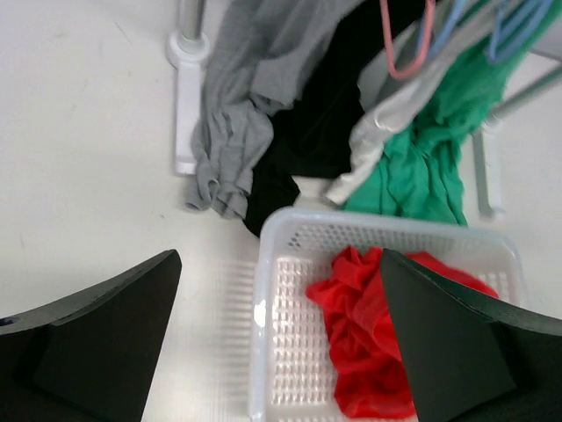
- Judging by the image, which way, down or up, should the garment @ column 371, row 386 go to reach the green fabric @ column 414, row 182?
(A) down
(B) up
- (B)
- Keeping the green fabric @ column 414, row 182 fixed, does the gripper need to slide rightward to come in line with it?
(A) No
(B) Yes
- (B)
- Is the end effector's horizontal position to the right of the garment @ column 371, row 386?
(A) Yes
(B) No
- (B)
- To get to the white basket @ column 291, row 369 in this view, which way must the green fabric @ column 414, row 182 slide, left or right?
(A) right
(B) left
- (B)
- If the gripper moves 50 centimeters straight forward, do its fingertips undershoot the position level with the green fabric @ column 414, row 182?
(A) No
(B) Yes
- (A)
